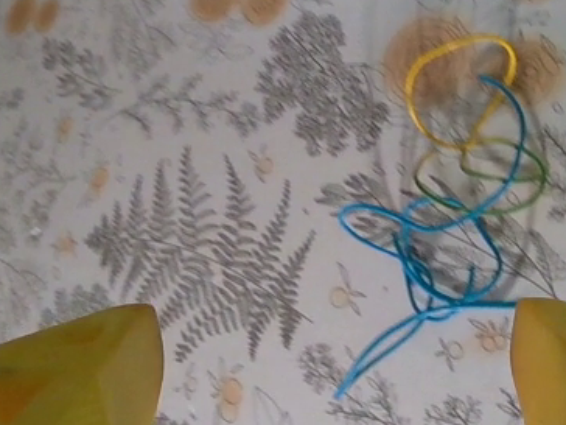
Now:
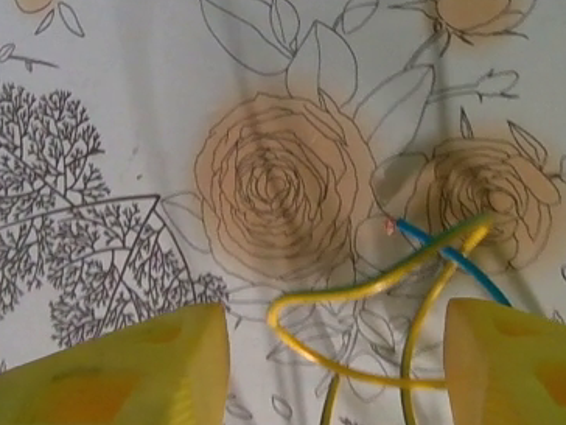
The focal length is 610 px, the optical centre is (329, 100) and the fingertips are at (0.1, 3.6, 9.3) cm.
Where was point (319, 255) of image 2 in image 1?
[438, 94]
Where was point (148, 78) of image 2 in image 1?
[375, 10]
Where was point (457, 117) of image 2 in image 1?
[517, 32]
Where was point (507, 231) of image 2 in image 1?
[530, 86]
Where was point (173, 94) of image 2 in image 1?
[385, 17]
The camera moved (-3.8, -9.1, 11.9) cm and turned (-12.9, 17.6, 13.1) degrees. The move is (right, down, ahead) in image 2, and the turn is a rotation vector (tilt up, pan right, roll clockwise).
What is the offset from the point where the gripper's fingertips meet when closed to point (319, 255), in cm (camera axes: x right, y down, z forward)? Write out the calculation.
Match in image 1: (438, 94)
Lens distortion: small
Corrected for the turn = (438, 94) rotated by (12.9, -17.6, -13.1) degrees = (230, -49)
Shift in y = -49 - 255 = -304 px
Pixels from centre = -49 - 100 = -149 px
Depth = (focal length * move down - pixels from centre * move ahead) / shift = (610 * (-9.1) - (-149) * 11.9) / (-304) = (-5551 - (-1773.1)) / (-304) = -3777.9 / (-304) = 12.4 cm
Right of the camera = (x - centre x) * depth / focal length = (319 - 329) * 12.4 / 610 = -0.2 cm
Down from the camera = (y - centre y) * depth / focal length = (255 - 100) * 12.4 / 610 = 3.2 cm
Offset = (right, down, depth) - fingertips = (-0.2, 3.2, 12.4) - (0.1, 3.6, 9.3) = (-0.3, -0.4, 3.1) cm
Between the fingers? no
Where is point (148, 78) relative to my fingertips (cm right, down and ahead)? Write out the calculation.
Match in image 1: (375, 10)
Lens distortion: small
Corrected for the turn = (375, 10) rotated by (12.9, -17.6, -13.1) degrees = (142, -129)
Shift in y = -129 - 78 = -207 px
Pixels from centre = -129 - 100 = -229 px
Depth = (focal length * move down - pixels from centre * move ahead) / shift = (610 * (-9.1) - (-229) * 11.9) / (-207) = (-5551 - (-2725.1)) / (-207) = -2825.9 / (-207) = 13.7 cm
Right of the camera = (x - centre x) * depth / focal length = (148 - 329) * 13.7 / 610 = -4.1 cm
Down from the camera = (y - centre y) * depth / focal length = (78 - 100) * 13.7 / 610 = -0.5 cm
Offset = (right, down, depth) - fingertips = (-4.1, -0.5, 13.7) - (0.1, 3.6, 9.3) = (-4.2, -4.1, 4.4) cm
Between the fingers? no
